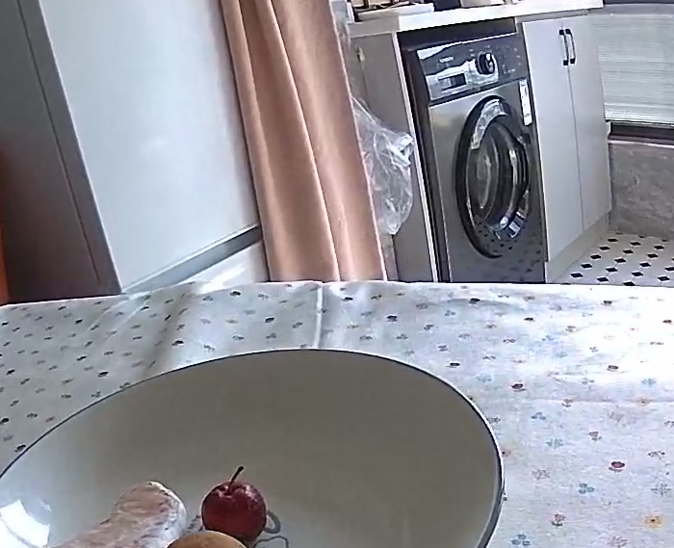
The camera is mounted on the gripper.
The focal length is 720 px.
- I'd like the distance from the camera to the spot at column 126, row 50.
Options: 1.06 m | 0.54 m
- 1.06 m
- What's the depth to the spot at column 200, row 514?
Options: 0.15 m | 0.28 m | 0.96 m | 0.52 m
- 0.28 m
- Need depth of the spot at column 341, row 11 from the camera.
Options: 6.67 m | 1.40 m | 0.64 m | 3.05 m
- 1.40 m
- I'm trying to figure out if the spot at column 585, row 143 or the spot at column 384, row 74 is closer to the camera. Which?
Options: the spot at column 384, row 74 | the spot at column 585, row 143
- the spot at column 384, row 74
